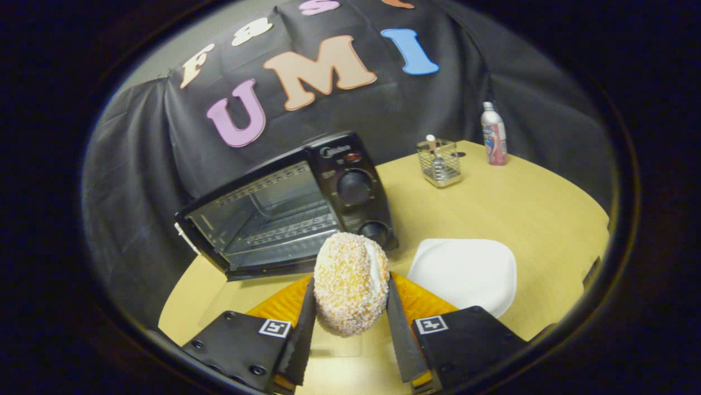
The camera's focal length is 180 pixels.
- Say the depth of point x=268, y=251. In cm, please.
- 28.7 cm.
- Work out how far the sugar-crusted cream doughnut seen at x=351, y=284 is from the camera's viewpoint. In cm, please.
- 9.9 cm.
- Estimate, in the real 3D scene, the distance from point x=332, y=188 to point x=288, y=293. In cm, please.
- 11.9 cm.
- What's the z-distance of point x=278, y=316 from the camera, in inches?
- 2.8 in.
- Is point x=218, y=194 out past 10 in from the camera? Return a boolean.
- False
